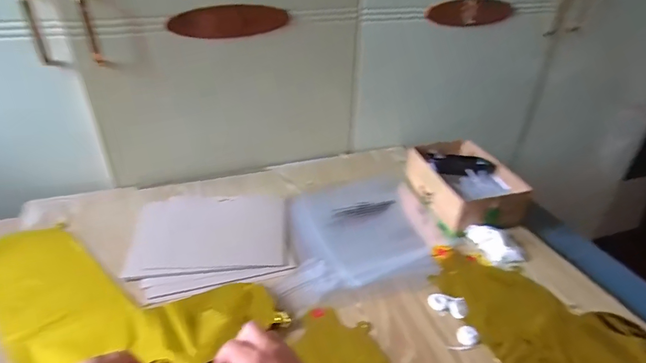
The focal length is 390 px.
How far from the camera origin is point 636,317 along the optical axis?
49.7 cm

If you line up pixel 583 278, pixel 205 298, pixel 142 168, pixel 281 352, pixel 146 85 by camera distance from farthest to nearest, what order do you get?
pixel 142 168, pixel 146 85, pixel 583 278, pixel 205 298, pixel 281 352

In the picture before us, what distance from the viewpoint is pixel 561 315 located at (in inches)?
19.38

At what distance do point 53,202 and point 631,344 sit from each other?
0.85 metres

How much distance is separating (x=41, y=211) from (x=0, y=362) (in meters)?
0.26

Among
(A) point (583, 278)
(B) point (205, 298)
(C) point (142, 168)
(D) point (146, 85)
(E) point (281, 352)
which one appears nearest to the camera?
(E) point (281, 352)

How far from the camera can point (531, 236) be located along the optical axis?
2.020 ft

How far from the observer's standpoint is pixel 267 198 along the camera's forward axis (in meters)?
0.69

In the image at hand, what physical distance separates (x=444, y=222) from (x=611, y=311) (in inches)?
9.46

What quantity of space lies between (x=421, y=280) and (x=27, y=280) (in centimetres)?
52.2

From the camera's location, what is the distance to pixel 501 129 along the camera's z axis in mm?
1225

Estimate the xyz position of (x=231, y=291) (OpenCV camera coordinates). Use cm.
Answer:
(-12.0, 14.3, 51.0)

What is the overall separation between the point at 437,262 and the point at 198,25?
1.701 feet

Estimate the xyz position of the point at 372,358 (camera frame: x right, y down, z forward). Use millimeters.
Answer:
(54, 194, 429)

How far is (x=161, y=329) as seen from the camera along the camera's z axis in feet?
1.50

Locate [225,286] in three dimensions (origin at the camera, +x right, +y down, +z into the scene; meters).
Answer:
(-0.130, 0.140, 0.520)

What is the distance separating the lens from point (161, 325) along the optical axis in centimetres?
46.5

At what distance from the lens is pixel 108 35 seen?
570mm

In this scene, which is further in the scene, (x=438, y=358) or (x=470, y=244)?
(x=470, y=244)

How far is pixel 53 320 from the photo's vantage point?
461 millimetres

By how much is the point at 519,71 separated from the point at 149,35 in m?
0.92

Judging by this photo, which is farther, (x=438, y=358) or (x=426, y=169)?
(x=426, y=169)

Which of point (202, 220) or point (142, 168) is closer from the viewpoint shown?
point (202, 220)
